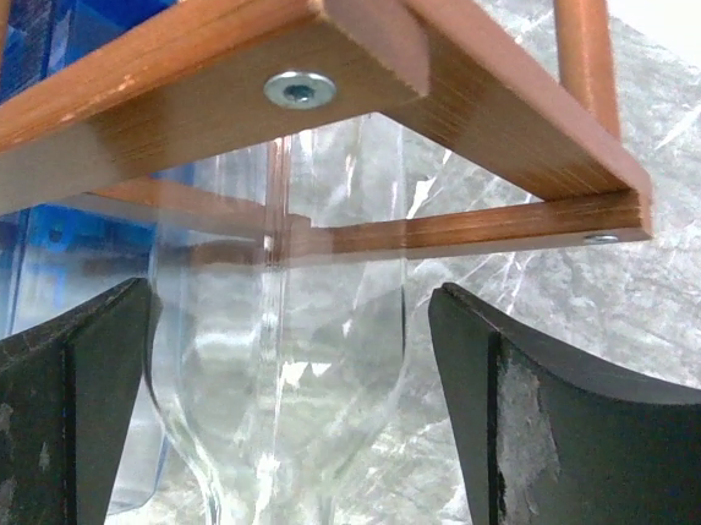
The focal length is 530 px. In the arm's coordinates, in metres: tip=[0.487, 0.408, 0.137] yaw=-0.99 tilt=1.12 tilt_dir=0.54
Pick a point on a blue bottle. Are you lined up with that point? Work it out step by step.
Blue bottle: pixel (51, 255)
Spot straight below the gripper: (291, 295)
Offset right in the picture ≈ -0.078 m
Offset up in the picture ≈ 0.016 m
Picture right, in the arm's axes = (cos(yaw), sin(yaw)) = (cos(-0.99), sin(-0.99)) = (0.549, -0.836)
Picture up, in the arm's axes = (-sin(yaw), cos(yaw)) = (0.836, 0.549)
Move = offset right × picture right + offset up × picture up = -0.078 × (0.549, -0.836) + 0.016 × (0.836, 0.549) = (-0.029, 0.074) m
Target = tip + move = (0.487, 0.408) + (-0.029, 0.074) = (0.458, 0.482) m
Distance to move = √((-0.029)² + 0.074²) = 0.079 m
Lined up (within 0.02 m)? 0.079 ≥ 0.02, so no
